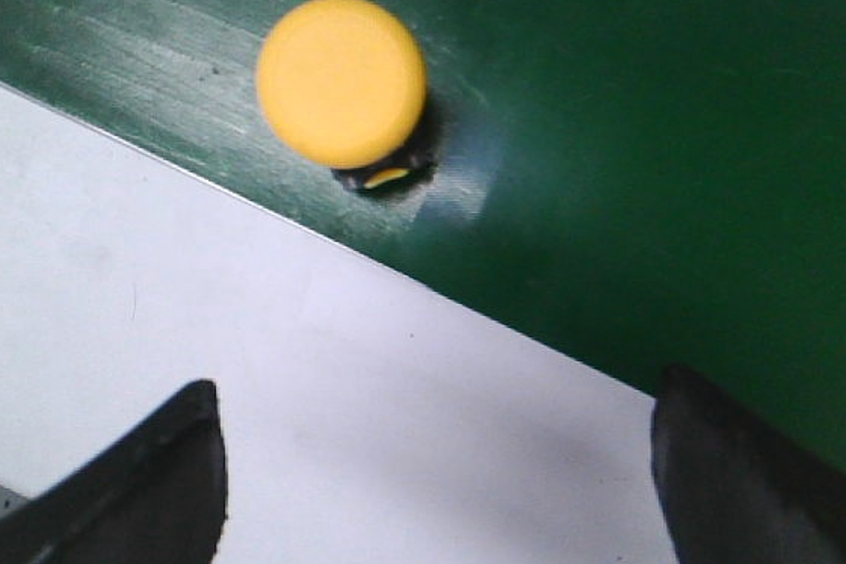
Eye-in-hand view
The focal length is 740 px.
The camera is separated from the yellow-capped button by 7 in.
